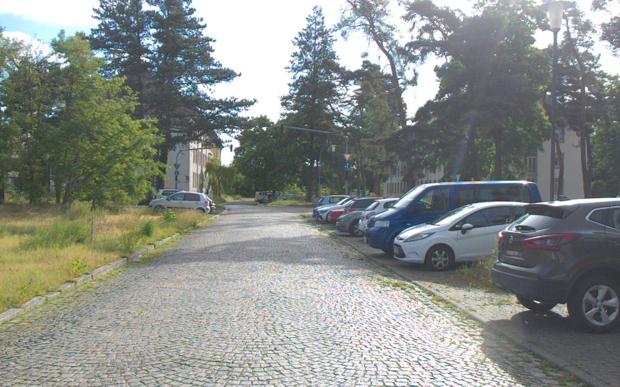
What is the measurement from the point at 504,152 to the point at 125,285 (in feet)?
145

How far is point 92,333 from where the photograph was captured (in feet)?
22.7

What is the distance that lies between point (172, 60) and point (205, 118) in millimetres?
5981

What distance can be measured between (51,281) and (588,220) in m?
7.96

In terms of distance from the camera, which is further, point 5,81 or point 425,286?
point 5,81

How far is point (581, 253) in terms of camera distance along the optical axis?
768 centimetres

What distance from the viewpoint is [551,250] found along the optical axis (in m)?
7.73

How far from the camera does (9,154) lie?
36607 millimetres

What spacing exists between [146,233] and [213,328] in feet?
42.8

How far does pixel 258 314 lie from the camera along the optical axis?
7.97 meters

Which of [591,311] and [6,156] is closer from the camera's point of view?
[591,311]

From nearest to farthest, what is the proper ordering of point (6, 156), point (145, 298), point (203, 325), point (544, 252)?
point (203, 325), point (544, 252), point (145, 298), point (6, 156)

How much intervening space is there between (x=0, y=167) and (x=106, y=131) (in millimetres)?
6065

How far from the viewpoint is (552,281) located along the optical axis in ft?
25.2

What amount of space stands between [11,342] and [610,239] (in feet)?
22.7

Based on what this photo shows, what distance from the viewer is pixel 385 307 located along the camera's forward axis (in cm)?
888

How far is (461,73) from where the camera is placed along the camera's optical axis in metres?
40.8

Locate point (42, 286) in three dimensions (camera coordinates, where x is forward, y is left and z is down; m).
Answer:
(9.66, 4.10, 1.37)

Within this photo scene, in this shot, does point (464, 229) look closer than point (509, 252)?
No

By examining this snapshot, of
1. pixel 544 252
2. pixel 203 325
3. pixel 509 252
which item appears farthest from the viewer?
pixel 509 252

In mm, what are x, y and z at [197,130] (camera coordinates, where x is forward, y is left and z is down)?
(57988, 10380, -5507)

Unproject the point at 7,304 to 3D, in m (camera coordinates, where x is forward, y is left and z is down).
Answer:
(8.15, 3.93, 1.37)

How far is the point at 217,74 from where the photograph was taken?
58.7m
